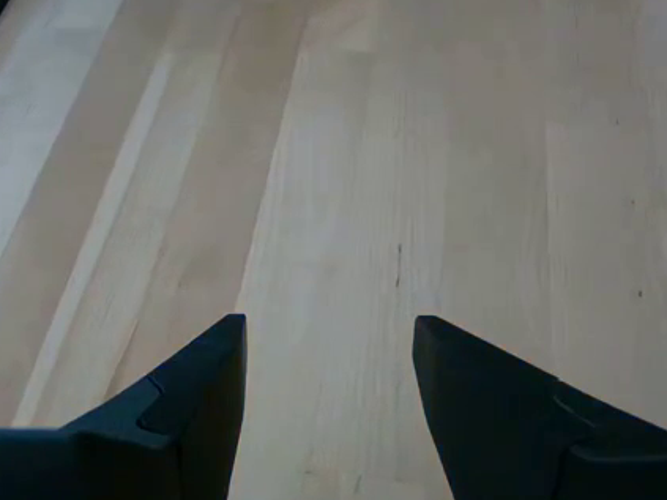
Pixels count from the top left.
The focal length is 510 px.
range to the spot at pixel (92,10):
35cm
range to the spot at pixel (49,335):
24cm
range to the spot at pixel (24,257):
26cm
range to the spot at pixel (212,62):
32cm
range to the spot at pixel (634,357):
22cm
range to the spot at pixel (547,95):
29cm
